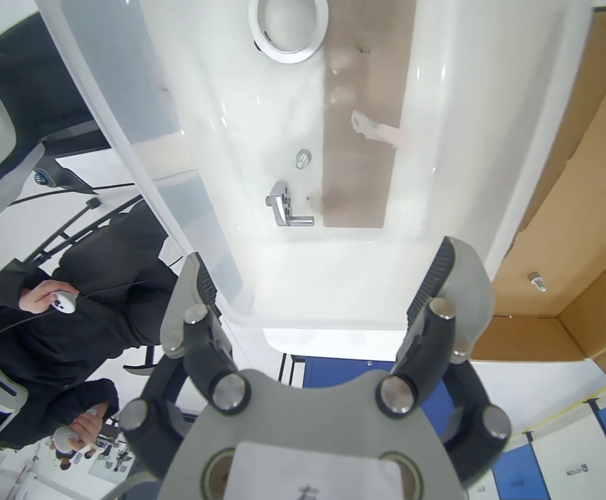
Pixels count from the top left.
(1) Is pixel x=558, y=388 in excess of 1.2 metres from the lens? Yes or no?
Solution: Yes
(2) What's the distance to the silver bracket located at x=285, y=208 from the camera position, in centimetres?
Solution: 21.1
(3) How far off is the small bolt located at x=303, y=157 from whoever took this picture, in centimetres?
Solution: 19.2
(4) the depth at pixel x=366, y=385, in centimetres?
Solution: 6.1
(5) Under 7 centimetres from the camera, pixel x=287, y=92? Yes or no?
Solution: No
